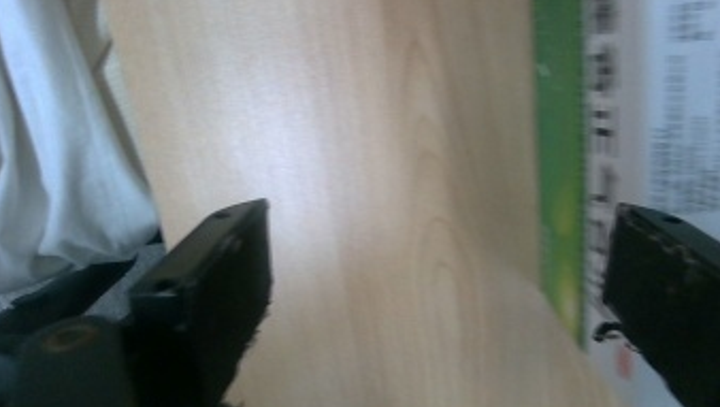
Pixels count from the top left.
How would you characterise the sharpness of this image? Blurry, with little fine detail.
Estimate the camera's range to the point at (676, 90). Looks like 0.101 meters.
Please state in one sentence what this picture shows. The picture shows a close view of a light wood-grain surface between two dark gripper fingers, with pale fabric on the left and a green and white printed item on the right.
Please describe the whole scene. A light brown surface with a visible wood grain fills the middle of the view, and pale, folded fabric lies beyond its left edge. On the right is a printed item with a green strip and a white area bearing dark, illegible markings. Two black gripper fingers extend into the lower part of the view from either side.
